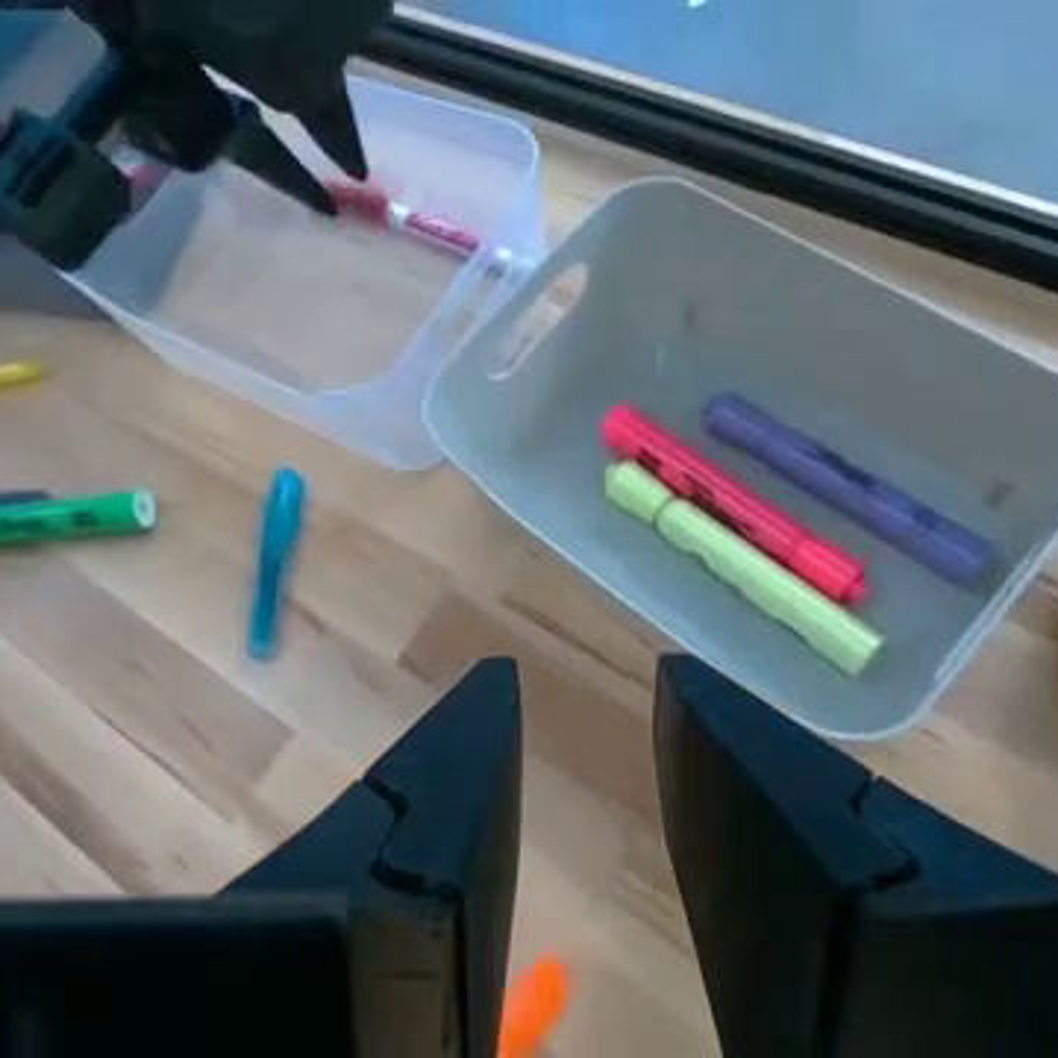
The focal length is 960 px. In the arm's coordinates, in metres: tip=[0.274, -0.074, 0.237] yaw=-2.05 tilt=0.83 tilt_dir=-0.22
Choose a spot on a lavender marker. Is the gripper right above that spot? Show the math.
Lavender marker: pixel (953, 553)
Going straight down, the gripper lands at: (731, 883)
Gap right in the image ~ 0.088 m
Gap up in the image ~ 0.108 m
Image right, in the arm's axes = (cos(yaw), sin(yaw)) = (cos(-2.05), sin(-2.05)) = (-0.461, -0.887)
Image up, in the arm's axes = (-sin(yaw), cos(yaw)) = (0.887, -0.461)
Move = gap right * image right + gap up * image up = 0.088 * (-0.461, -0.887) + 0.108 * (0.887, -0.461) = (0.055, -0.128) m
New position = tip + move = (0.274, -0.074) + (0.055, -0.128) = (0.329, -0.202) m
Distance to move = sqrt(0.055**2 + (-0.128)**2) = 0.139 m
Lined up (within 0.02 m)? 0.139 >= 0.02, so no
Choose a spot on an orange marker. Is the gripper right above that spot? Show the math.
Orange marker: pixel (542, 985)
Going straight down, the gripper lands at: (731, 883)
Gap right in the image ~ -0.066 m
Gap up in the image ~ -0.032 m
Image right, in the arm's axes = (cos(yaw), sin(yaw)) = (cos(-2.05), sin(-2.05)) = (-0.461, -0.887)
Image up, in the arm's axes = (-sin(yaw), cos(yaw)) = (0.887, -0.461)
Move = gap right * image right + gap up * image up = -0.066 * (-0.461, -0.887) + (-0.032) * (0.887, -0.461) = (0.002, 0.073) m
New position = tip + move = (0.274, -0.074) + (0.002, 0.073) = (0.276, -0.001) m
Distance to move = sqrt(0.002**2 + 0.073**2) = 0.073 m
Lined up (within 0.02 m)? 0.073 >= 0.02, so no
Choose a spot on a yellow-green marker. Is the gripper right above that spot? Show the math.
Yellow-green marker: pixel (119, 512)
Going straight down, the gripper lands at: (731, 883)
Gap right in the image ~ -0.254 m
Gap up in the image ~ 0.160 m
Image right, in the arm's axes = (cos(yaw), sin(yaw)) = (cos(-2.05), sin(-2.05)) = (-0.461, -0.887)
Image up, in the arm's axes = (-sin(yaw), cos(yaw)) = (0.887, -0.461)
Move = gap right * image right + gap up * image up = -0.254 * (-0.461, -0.887) + 0.160 * (0.887, -0.461) = (0.259, 0.152) m
New position = tip + move = (0.274, -0.074) + (0.259, 0.152) = (0.533, 0.078) m
Distance to move = sqrt(0.259**2 + 0.152**2) = 0.300 m
Lined up (within 0.02 m)? 0.300 >= 0.02, so no
